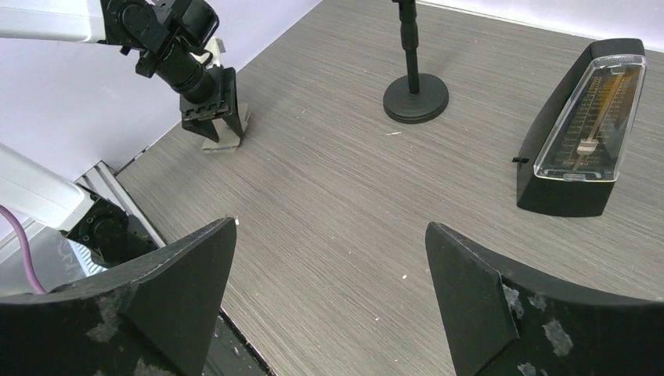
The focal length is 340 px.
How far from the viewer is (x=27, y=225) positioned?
0.67m

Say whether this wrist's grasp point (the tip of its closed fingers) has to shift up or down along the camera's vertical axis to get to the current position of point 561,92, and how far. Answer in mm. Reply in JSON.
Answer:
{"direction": "up", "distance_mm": 115}

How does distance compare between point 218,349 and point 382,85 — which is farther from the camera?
point 382,85

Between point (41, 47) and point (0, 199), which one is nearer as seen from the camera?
point (0, 199)

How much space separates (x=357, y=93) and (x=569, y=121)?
1.219 ft

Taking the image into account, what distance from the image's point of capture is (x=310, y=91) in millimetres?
667

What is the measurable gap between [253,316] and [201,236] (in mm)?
371

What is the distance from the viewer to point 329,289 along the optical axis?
443mm

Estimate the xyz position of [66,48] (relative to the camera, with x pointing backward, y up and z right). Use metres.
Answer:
(-0.589, 0.247, -0.469)

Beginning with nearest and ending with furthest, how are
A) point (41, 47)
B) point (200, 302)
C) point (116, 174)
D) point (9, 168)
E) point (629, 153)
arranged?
point (200, 302)
point (9, 168)
point (629, 153)
point (41, 47)
point (116, 174)

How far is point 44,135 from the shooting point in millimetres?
632

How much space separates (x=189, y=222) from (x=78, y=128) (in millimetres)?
333

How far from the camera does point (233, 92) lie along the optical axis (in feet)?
1.83

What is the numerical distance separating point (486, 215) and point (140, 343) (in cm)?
43.8

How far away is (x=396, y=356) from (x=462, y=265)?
12.69 inches

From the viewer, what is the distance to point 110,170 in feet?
2.31

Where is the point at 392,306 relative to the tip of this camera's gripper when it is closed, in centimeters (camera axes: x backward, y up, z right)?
(-26.2, -12.6, 7.4)

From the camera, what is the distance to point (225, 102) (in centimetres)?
54.7

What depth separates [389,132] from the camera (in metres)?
0.56

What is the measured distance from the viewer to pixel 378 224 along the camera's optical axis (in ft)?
1.56

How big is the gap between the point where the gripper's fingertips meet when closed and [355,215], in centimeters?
34.5

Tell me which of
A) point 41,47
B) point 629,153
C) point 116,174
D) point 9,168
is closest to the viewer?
point 9,168

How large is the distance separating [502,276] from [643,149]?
50.6 cm

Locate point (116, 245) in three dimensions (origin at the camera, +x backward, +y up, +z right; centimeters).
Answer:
(-46.7, -7.8, -30.3)

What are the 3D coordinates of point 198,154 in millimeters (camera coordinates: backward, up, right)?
(-655, 67, -263)

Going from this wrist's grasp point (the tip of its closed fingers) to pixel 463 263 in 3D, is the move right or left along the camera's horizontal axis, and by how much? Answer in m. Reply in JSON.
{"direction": "right", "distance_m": 0.044}
